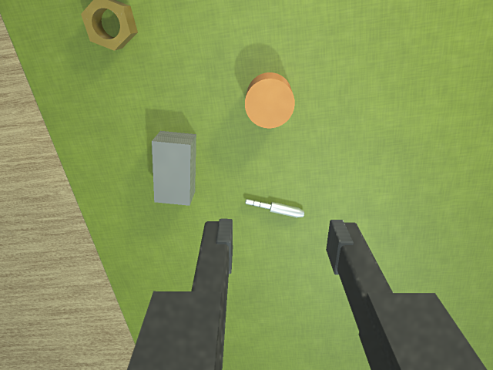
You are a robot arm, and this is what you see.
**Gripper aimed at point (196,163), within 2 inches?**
Nope

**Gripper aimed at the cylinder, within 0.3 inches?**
Nope

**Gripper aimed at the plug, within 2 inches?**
Nope

